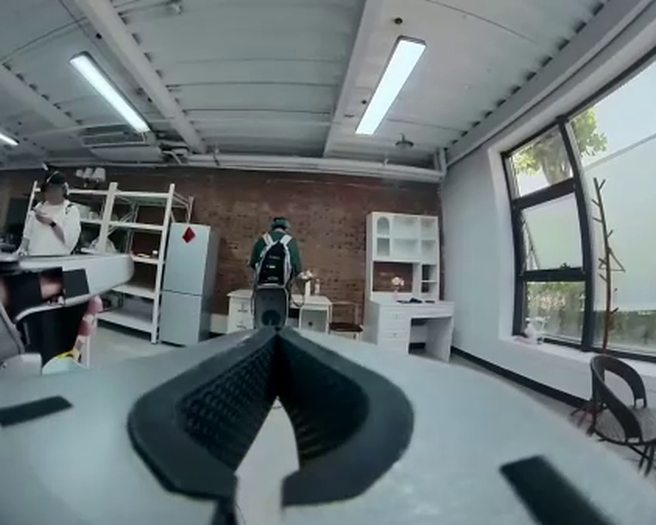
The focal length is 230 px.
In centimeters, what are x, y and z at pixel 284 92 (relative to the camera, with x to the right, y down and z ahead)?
(-39.8, -177.9, 203.6)

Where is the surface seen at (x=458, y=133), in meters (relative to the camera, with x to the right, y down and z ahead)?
(1.840, -1.633, 2.765)

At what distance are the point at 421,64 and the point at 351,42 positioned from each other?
0.71 meters

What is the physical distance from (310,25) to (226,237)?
111.43 inches

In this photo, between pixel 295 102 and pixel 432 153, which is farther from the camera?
pixel 432 153

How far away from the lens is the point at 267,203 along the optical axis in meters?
3.31

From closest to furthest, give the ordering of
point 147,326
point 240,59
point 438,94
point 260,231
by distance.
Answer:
point 240,59, point 438,94, point 147,326, point 260,231

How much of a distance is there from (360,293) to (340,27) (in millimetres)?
3199

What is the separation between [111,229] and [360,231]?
370.5cm

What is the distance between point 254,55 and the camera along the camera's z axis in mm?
1477

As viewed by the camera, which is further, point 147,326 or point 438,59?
point 147,326

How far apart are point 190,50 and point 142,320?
3259 millimetres

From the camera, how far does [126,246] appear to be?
9.101ft

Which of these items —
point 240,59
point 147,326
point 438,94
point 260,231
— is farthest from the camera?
point 260,231

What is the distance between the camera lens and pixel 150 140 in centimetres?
243.2

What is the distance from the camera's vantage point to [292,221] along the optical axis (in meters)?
3.38

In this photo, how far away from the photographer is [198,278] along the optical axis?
2547 millimetres

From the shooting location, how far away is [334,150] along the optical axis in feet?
10.92

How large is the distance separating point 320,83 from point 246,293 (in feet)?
8.49

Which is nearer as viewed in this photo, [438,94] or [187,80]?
[187,80]

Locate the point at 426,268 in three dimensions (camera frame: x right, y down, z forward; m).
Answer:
(1.468, 0.118, 3.549)

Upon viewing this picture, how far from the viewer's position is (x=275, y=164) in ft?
9.84

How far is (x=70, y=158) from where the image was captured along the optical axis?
2545mm
